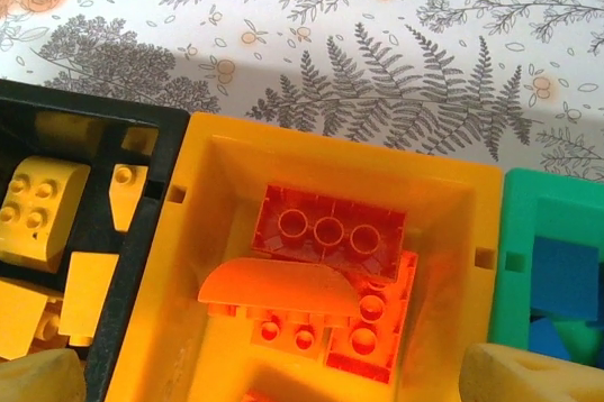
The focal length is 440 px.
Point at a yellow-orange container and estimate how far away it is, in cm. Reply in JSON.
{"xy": [187, 366], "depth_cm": 20.1}
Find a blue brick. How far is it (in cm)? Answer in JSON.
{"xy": [564, 271], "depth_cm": 18.7}
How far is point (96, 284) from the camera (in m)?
0.205
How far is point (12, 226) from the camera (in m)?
0.228
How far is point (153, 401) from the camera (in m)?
0.163
